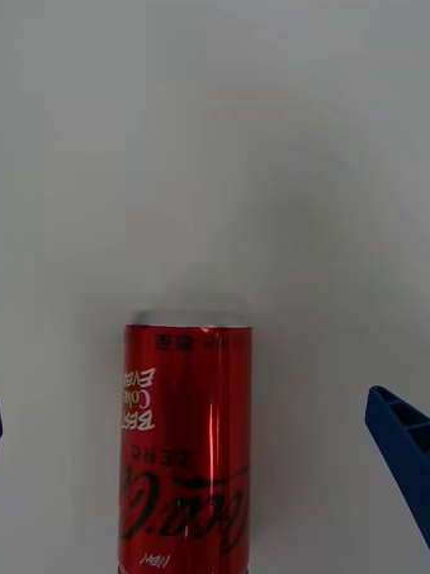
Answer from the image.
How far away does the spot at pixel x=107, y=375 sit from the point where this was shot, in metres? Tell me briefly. 0.248 m or so.
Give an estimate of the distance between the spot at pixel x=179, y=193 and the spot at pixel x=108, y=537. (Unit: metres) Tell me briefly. 0.171 m
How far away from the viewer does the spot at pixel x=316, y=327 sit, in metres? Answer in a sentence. I'd estimate 0.217 m.
